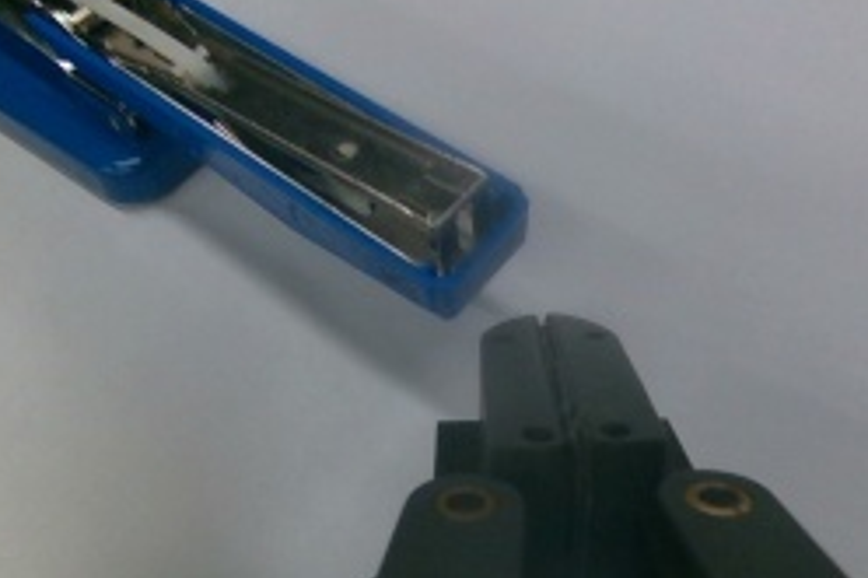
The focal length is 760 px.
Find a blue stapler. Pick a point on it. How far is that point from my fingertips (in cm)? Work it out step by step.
Where the fingertips would meet: pixel (534, 376), depth ~ 11.2 cm
Blue stapler: pixel (57, 36), depth ~ 16.0 cm
Ahead = object depth - fingertip depth = 16.0 - 11.2 = 4.8 cm
Right of the fingertips ~ -9.7 cm
Down from the fingertips ~ -6.9 cm
Distance = sqrt(ahead**2 + right**2 + down**2) = sqrt(4.8**2 + (-9.7)**2 + (-6.9)**2) = 12.8 cm
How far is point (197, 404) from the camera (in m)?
0.148
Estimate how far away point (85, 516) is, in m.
0.138
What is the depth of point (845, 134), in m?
0.176
